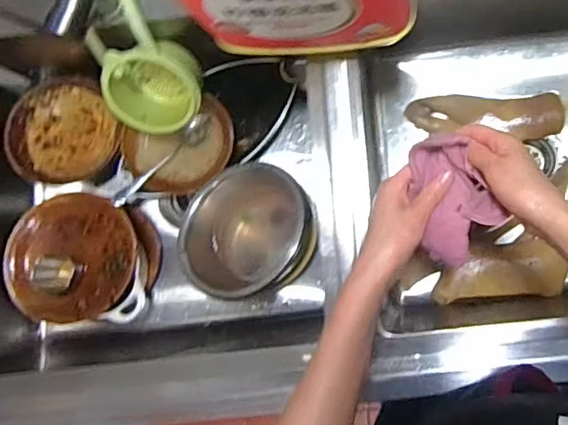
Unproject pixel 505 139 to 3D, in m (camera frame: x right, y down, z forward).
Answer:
(0.207, -0.068, 0.473)

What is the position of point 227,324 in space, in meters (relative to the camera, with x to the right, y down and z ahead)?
(-0.074, 0.165, 0.914)

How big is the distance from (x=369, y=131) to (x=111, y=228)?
1.333ft

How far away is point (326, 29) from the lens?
541mm

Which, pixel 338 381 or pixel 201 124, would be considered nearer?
pixel 338 381

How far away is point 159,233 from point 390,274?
54.3 centimetres

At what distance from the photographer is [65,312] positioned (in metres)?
0.90

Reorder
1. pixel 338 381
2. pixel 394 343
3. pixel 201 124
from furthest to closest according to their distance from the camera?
pixel 201 124 → pixel 394 343 → pixel 338 381

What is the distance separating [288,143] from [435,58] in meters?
0.28

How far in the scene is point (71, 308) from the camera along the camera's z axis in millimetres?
899

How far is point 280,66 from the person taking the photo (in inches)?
34.39

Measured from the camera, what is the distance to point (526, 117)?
79.2 centimetres

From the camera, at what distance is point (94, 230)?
2.980 ft

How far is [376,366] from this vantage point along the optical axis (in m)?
0.64

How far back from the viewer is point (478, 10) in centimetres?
81.9

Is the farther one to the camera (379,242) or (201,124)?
(201,124)

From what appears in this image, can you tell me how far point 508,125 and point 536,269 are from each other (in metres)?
0.23

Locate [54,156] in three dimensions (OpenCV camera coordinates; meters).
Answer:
(-0.342, -0.098, 0.957)

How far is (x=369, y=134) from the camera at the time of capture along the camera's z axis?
85.0 cm

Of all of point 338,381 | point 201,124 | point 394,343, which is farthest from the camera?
point 201,124

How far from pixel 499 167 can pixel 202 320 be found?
58.5 centimetres

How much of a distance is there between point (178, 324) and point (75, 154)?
12.37 inches

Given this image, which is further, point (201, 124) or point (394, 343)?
point (201, 124)
